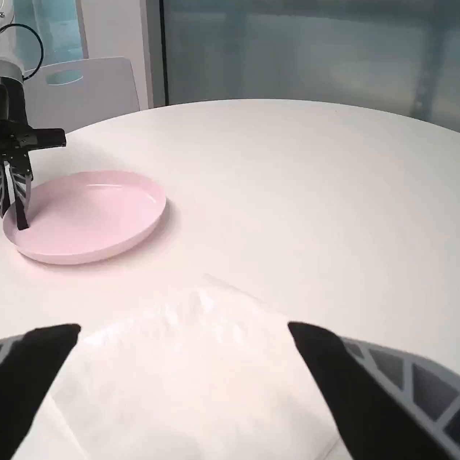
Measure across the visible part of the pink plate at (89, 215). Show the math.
True size ≈ 18.8 cm
Edge pixels: (5, 234), (165, 200)
Size in the image = √((165 - 5)² + (234 - 200)²) = 164 px
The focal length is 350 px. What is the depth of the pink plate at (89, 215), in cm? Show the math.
Distance from the camera = focal length × true size / size in the image = 350 × 18.8 / 164 = 40.1 cm
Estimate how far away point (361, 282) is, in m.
0.310
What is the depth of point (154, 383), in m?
0.237
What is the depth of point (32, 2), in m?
2.106
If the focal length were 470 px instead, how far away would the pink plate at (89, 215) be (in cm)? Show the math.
Distance from the camera = focal length × true size / size in the image = 470 × 18.8 / 164 = 53.9 cm
